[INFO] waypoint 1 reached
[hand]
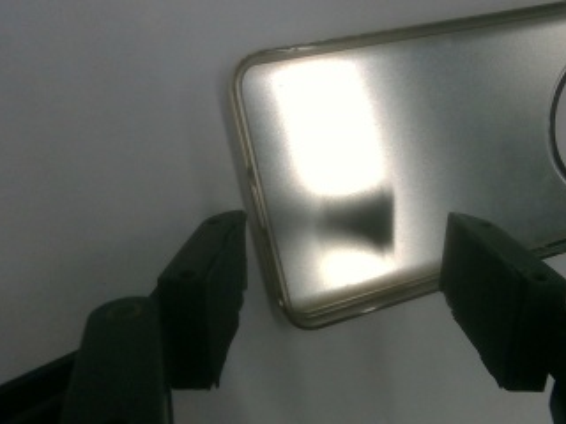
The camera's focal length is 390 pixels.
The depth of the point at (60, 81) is 10.3 centimeters.
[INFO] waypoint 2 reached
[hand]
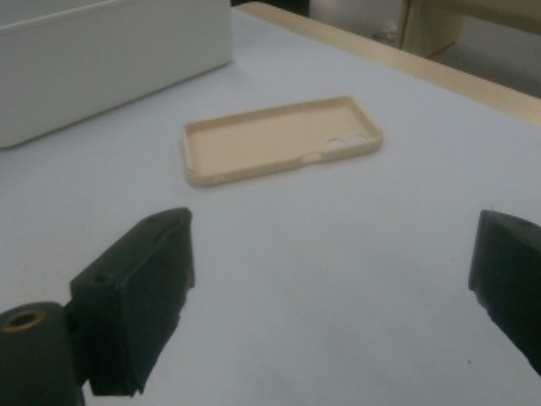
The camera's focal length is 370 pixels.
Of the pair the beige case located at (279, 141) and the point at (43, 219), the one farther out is the beige case located at (279, 141).
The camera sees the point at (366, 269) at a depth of 22.7 centimeters.
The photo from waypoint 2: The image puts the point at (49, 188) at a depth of 30.1 centimeters.
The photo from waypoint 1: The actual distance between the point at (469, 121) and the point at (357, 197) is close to 4.6 centimeters.
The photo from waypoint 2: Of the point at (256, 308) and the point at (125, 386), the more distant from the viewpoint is the point at (256, 308).
